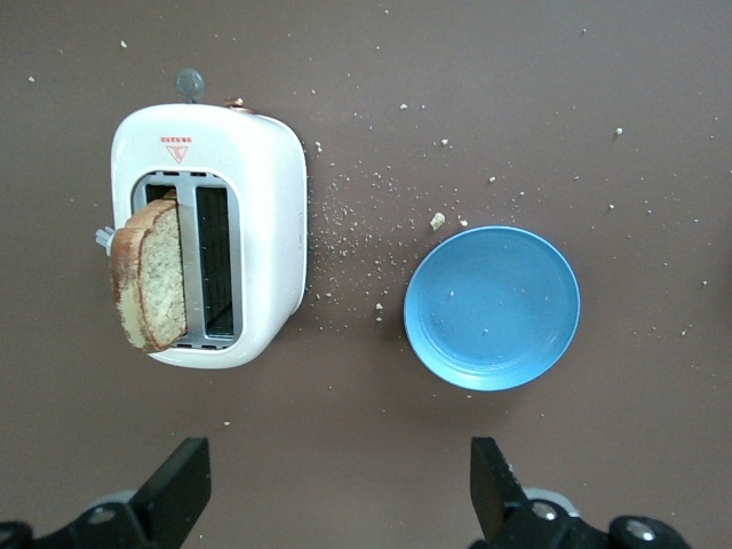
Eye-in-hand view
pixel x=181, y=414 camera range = 58.3 centimeters
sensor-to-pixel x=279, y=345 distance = 55.0 centimeters
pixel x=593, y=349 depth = 53.3 centimeters
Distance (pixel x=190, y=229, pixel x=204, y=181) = 4.1 centimeters
